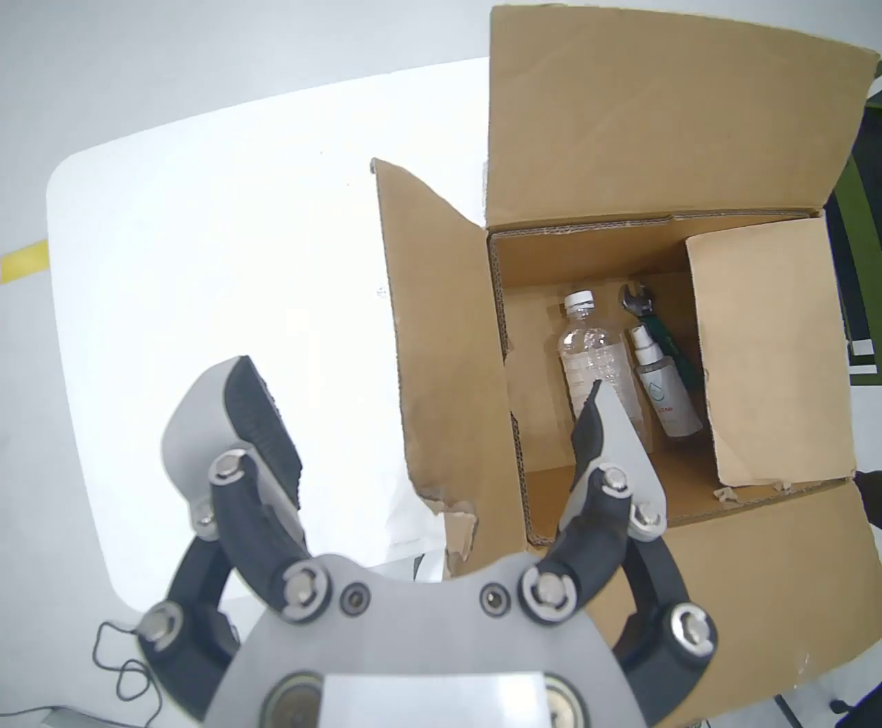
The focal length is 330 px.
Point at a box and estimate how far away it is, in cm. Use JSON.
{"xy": [675, 152], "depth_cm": 22.7}
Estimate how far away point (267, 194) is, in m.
0.39
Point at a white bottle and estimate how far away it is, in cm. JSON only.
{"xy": [657, 370], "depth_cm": 36.1}
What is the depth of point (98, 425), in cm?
37.0
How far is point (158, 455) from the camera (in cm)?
37.3
